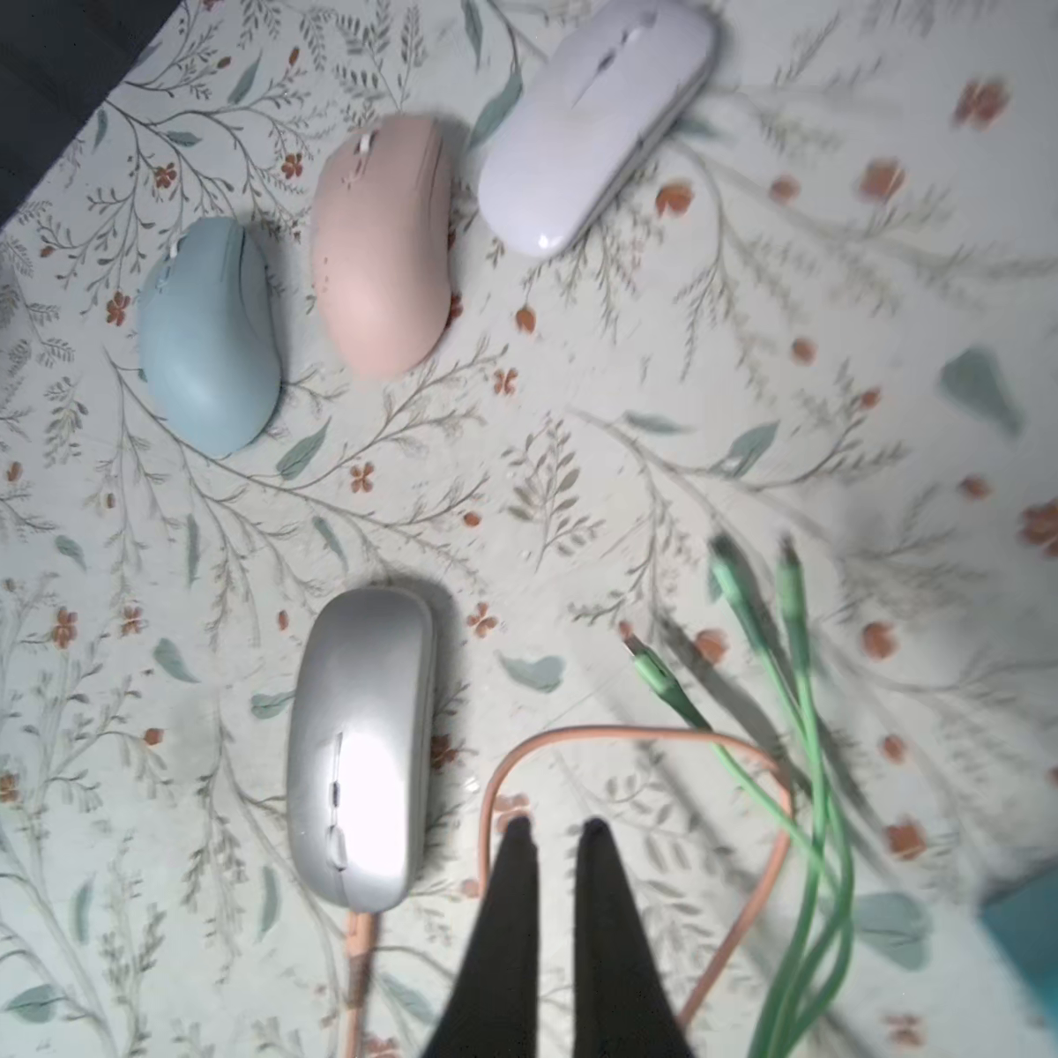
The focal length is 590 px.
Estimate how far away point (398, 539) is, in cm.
25.2
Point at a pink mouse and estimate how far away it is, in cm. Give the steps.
Position in the image: (381, 248)
Edges: (310, 245), (448, 247)
Size in pixels = √((448 - 310)² + (247 - 245)²) = 138 px
True size ≈ 5.6 cm
Depth = focal length × true size / size in pixels = 590 × 5.6 / 138 = 23.9 cm
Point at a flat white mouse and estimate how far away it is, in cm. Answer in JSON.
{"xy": [593, 122], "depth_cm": 22.7}
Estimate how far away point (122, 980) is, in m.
0.259
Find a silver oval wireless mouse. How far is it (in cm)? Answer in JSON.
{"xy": [360, 747], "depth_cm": 21.6}
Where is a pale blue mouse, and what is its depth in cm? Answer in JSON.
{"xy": [210, 339], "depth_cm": 26.1}
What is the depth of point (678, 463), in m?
0.220
